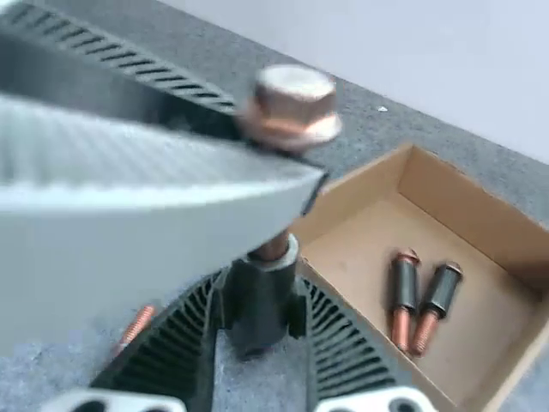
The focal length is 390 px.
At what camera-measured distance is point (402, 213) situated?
329mm

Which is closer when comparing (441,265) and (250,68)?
(441,265)

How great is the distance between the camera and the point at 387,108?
45.7 centimetres

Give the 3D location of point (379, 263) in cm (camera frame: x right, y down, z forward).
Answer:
(7.1, 4.3, 28.8)

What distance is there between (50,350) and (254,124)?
0.669 feet

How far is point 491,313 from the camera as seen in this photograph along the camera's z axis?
0.881 feet

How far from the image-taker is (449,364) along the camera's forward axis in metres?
0.238

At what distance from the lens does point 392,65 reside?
450 millimetres

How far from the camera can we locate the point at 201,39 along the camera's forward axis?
0.532m

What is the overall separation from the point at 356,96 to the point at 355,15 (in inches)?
3.51

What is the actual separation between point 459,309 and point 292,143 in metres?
0.233

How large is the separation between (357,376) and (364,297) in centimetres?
18.9

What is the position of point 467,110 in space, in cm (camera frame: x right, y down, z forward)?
(20.2, -10.6, 43.0)

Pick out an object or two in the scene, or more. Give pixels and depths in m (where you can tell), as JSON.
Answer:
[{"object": "dark sleeve", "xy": [258, 312], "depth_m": 0.111}, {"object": "loose bolt", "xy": [135, 326]}]

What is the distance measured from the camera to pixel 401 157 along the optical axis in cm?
31.7

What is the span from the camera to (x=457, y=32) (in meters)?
0.395

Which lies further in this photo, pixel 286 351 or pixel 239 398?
pixel 286 351

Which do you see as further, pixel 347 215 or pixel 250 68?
pixel 250 68
